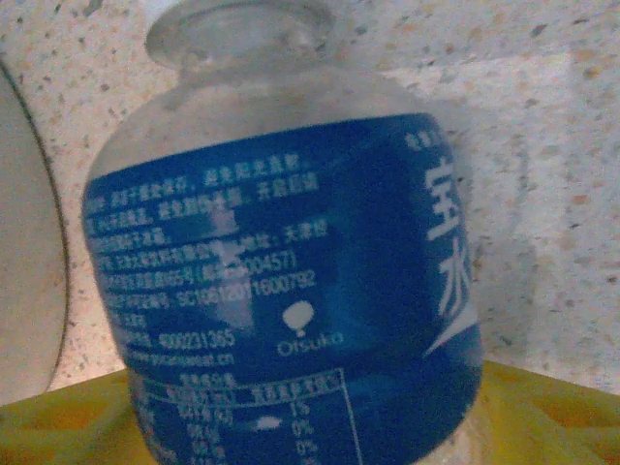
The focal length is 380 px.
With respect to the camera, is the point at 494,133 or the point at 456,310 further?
the point at 494,133

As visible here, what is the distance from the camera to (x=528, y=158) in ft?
0.289

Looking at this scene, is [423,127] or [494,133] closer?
[423,127]

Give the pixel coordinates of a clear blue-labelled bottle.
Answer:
[281,291]

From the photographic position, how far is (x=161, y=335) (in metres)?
0.060

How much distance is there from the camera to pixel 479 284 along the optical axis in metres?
0.097

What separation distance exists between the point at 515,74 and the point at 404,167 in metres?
0.046

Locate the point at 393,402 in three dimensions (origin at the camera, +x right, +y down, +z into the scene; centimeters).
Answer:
(1.3, 2.6, 6.0)

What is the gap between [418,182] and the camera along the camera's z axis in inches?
2.48

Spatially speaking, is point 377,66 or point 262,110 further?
point 377,66

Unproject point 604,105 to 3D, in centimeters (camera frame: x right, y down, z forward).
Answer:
(6.4, -2.9, 8.2)

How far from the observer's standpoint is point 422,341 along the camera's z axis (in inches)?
2.47

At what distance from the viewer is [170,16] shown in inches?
2.69

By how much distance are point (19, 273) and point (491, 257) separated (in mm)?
130

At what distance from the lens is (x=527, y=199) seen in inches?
3.54

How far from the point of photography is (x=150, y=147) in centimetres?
6.1

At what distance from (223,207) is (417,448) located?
1.96 inches

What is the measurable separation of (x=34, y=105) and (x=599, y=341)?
0.173 metres

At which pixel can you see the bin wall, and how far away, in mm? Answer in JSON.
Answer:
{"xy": [24, 271], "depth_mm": 110}
